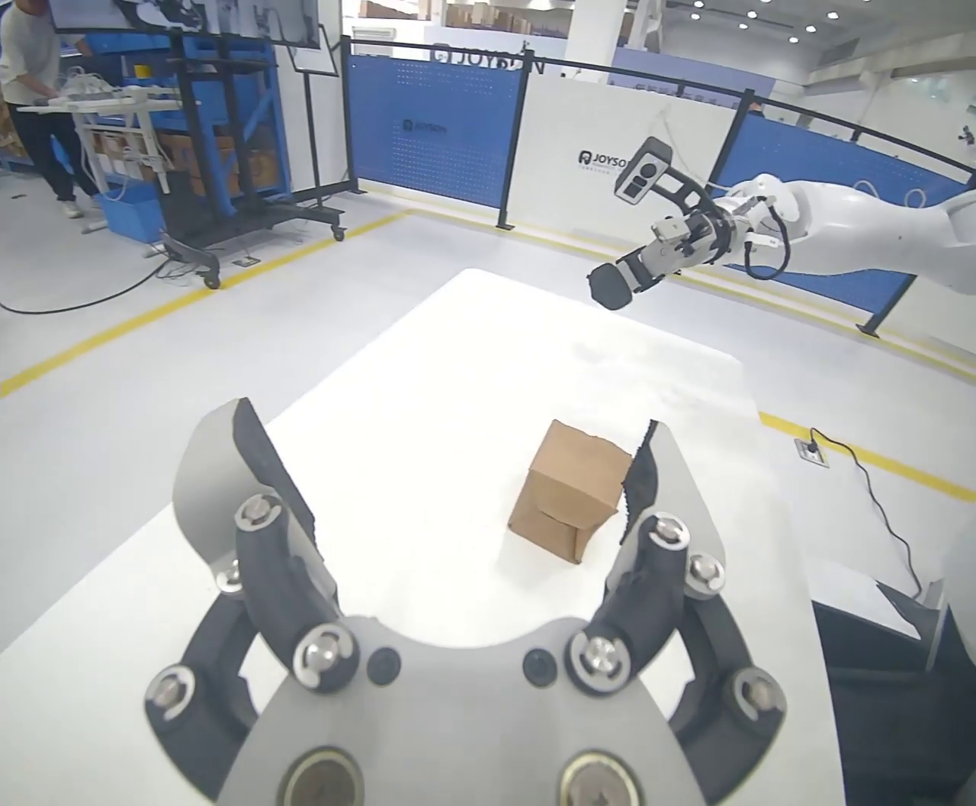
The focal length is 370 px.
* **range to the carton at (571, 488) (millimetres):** 289
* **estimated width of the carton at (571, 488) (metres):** 0.07
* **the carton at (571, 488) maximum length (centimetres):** 12
